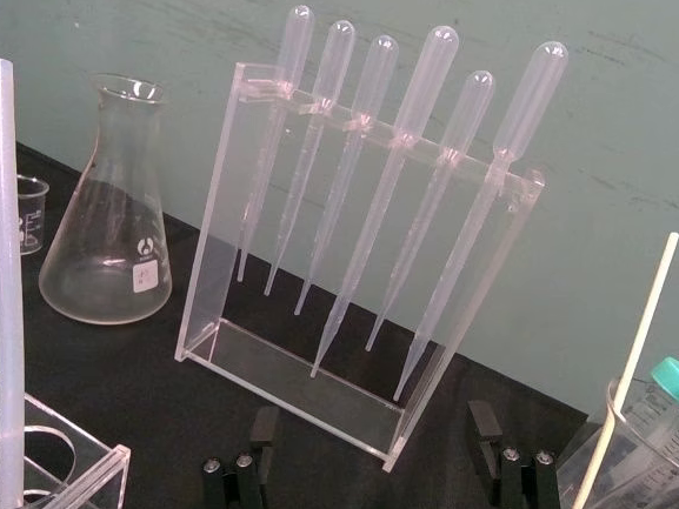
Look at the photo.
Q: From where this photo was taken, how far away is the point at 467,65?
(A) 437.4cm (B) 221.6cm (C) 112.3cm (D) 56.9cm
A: (D) 56.9cm
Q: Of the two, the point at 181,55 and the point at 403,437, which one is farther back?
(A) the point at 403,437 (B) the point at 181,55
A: (B) the point at 181,55
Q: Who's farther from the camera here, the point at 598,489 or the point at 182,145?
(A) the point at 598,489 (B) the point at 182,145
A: (B) the point at 182,145
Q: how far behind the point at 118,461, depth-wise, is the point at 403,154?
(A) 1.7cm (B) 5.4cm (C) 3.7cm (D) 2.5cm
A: (B) 5.4cm
